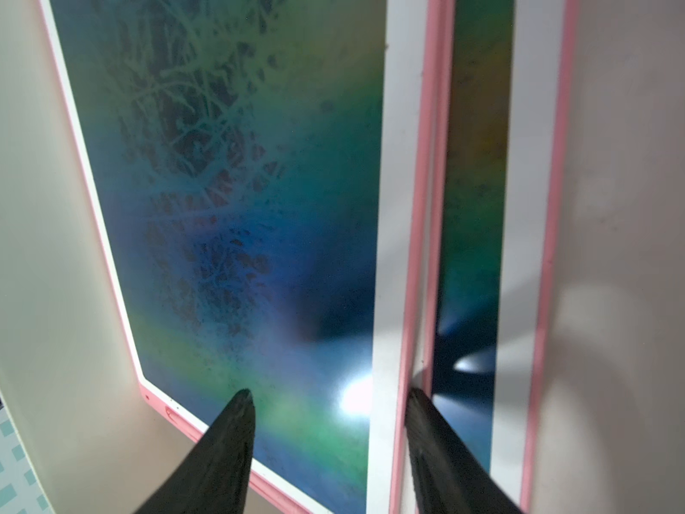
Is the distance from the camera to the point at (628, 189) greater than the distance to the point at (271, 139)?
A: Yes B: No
B

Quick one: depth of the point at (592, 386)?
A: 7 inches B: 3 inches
B

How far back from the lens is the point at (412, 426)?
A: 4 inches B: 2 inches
A

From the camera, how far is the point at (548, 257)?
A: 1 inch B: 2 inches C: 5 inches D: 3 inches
D

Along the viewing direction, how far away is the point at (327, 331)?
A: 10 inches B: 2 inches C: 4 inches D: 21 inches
C

